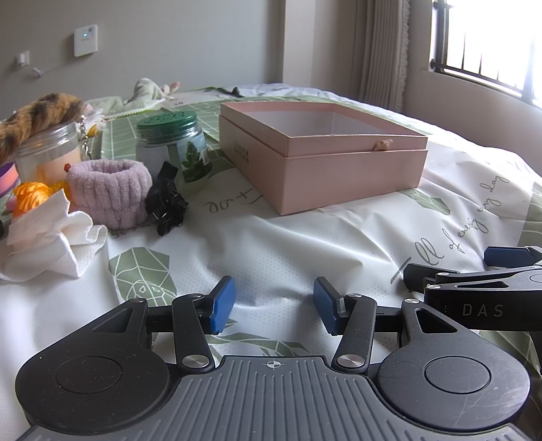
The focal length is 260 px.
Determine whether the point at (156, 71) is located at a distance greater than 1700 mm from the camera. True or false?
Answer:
false
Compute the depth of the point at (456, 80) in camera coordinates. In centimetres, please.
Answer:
approximately 111.9 cm
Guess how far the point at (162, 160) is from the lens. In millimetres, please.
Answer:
approximately 229 mm
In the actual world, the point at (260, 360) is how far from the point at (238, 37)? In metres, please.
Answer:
approximately 1.610 m
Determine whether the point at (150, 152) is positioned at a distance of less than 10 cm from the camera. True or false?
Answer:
false
